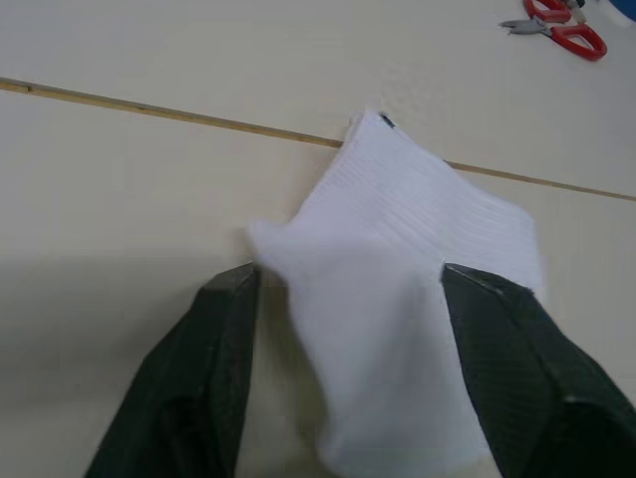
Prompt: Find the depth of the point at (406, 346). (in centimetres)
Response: I'd say 11.4 cm.

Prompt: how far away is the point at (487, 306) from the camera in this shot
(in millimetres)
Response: Estimated at 77 mm.

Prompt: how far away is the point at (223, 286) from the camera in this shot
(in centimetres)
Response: Depth: 7.6 cm.

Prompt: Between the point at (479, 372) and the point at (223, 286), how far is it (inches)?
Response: About 2.1 in.

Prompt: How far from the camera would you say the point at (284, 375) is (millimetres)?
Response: Estimated at 102 mm.

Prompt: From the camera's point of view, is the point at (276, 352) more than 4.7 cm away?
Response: yes

